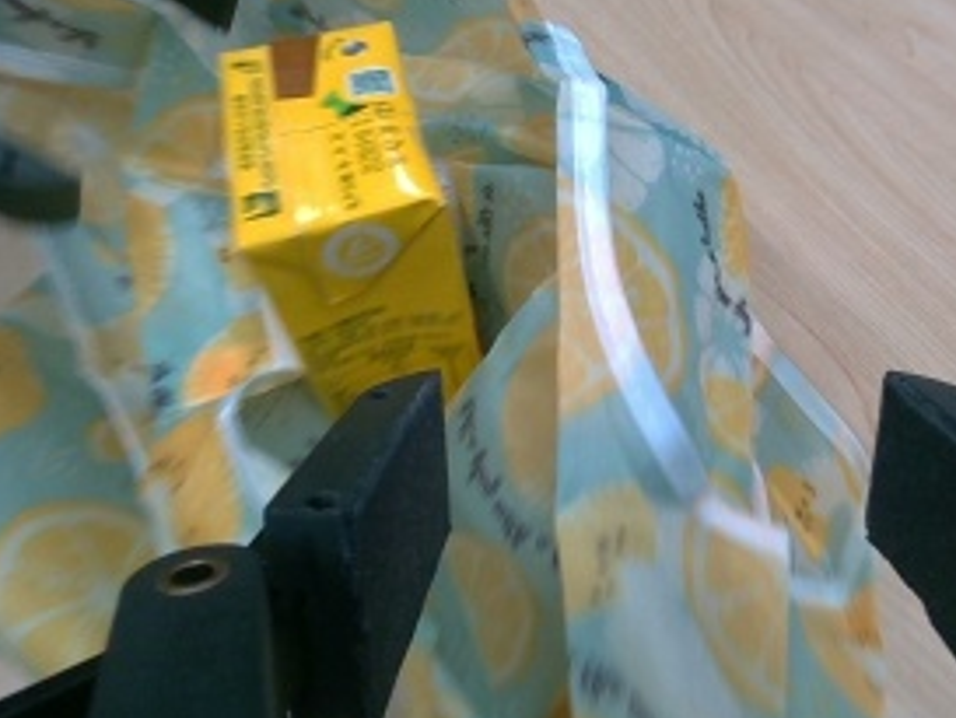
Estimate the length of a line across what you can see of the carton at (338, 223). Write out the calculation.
Physical span ≈ 3.9 cm
Edges: (237, 246), (445, 200)
Span in pixels = √((445 - 237)² + (246 - 200)²) = 213 px
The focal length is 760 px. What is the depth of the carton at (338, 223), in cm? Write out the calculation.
Distance from the camera = focal length · physical span / span in pixels = 760 · 3.9 / 213 = 13.9 cm
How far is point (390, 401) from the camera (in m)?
0.092
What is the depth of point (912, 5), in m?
0.367
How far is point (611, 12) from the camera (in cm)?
36.4
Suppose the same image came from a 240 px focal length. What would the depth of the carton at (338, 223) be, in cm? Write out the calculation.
Distance from the camera = focal length · physical span / span in pixels = 240 · 3.9 / 213 = 4.4 cm
